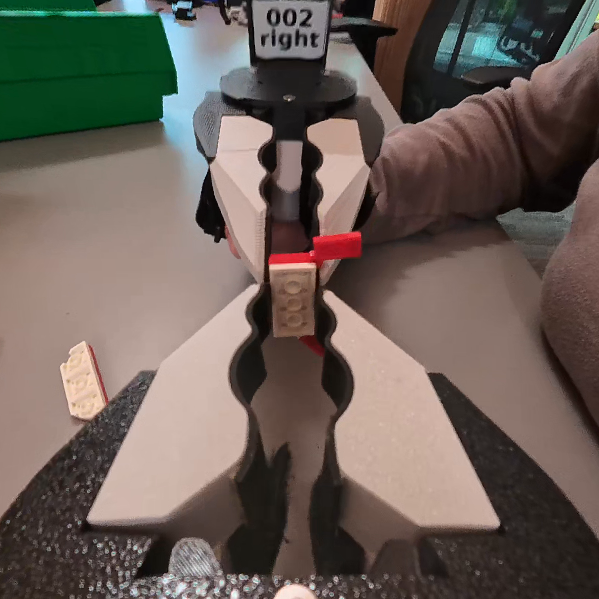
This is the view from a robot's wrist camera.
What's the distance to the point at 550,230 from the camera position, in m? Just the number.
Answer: 0.395
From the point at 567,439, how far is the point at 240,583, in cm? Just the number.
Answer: 22.0
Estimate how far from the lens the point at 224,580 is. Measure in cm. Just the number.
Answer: 4.9
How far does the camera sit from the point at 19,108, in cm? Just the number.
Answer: 39.8
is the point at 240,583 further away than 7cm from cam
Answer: no
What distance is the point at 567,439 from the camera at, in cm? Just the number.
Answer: 20.7
